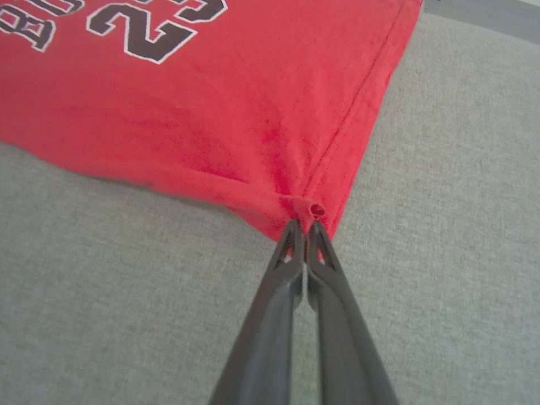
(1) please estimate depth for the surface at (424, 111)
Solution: 18.3 centimeters.
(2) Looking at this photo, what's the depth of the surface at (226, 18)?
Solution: 21.4 centimeters.
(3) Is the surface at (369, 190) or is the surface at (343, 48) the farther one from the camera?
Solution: The surface at (343, 48).
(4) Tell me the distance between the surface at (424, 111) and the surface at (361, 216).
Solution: 9.5 centimeters.
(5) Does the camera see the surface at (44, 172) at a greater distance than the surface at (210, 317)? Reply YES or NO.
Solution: YES.
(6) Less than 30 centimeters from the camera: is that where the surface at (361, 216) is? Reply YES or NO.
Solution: YES.
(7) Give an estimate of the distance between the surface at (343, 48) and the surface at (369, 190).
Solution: 11.2 centimeters.
